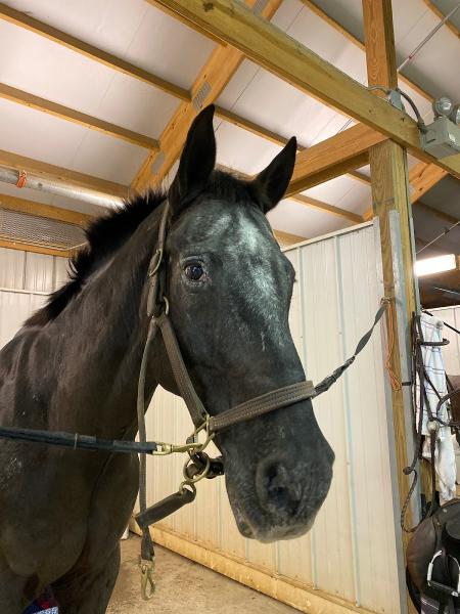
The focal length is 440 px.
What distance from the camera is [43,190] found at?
4359 millimetres

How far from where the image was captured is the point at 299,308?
314cm

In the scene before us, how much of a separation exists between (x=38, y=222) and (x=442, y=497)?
16.2ft

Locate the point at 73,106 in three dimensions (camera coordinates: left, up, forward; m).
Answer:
(1.50, 1.91, 4.21)

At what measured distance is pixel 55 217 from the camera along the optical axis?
17.4ft

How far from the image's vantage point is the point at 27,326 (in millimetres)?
1604

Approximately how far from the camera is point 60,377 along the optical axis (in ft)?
4.26

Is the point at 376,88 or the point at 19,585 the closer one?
the point at 19,585

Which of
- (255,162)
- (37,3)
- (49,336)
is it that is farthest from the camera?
(255,162)

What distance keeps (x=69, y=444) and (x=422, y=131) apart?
2791 mm

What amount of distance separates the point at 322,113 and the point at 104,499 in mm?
4559

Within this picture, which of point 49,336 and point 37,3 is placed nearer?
point 49,336

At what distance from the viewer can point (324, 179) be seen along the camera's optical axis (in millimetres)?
3145

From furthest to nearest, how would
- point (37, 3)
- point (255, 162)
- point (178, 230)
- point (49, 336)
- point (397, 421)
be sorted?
point (255, 162), point (37, 3), point (397, 421), point (49, 336), point (178, 230)

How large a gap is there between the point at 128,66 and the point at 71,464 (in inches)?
149

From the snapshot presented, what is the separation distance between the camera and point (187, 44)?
3973mm

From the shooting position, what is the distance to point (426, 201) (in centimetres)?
667

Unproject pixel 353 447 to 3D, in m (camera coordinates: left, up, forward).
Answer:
(-0.76, -0.87, 2.73)

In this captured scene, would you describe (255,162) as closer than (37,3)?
No

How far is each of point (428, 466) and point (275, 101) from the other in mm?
3735

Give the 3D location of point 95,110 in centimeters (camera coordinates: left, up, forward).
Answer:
(131, 192, 429)

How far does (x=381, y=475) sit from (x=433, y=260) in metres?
4.79

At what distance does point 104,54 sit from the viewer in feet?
12.5
